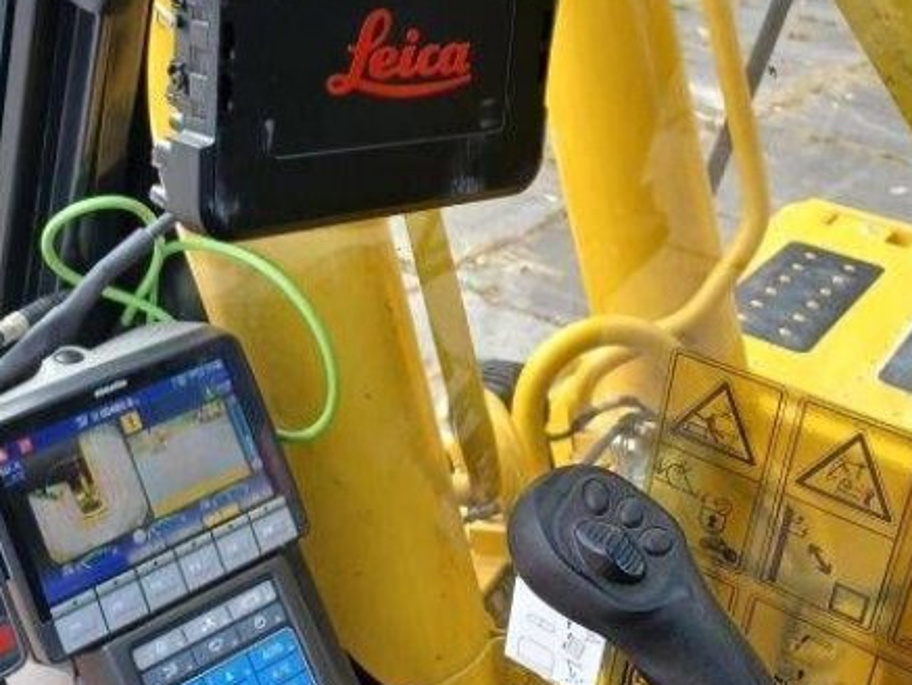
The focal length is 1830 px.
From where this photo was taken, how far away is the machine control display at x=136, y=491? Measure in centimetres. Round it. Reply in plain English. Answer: From the viewpoint of this photo, the machine control display at x=136, y=491 is 112 centimetres away.
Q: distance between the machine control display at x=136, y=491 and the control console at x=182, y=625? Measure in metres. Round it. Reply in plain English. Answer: The direct distance between the machine control display at x=136, y=491 and the control console at x=182, y=625 works out to 0.09 metres.
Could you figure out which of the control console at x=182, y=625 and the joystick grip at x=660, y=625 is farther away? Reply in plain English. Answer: Comparing the joystick grip at x=660, y=625 and the control console at x=182, y=625, the more distant object is the control console.
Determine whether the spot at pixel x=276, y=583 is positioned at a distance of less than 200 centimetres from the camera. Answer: Yep.
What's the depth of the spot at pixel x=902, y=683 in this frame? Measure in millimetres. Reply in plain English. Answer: The spot at pixel x=902, y=683 is at a depth of 1032 millimetres.
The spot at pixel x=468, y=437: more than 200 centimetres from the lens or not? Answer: Nope.
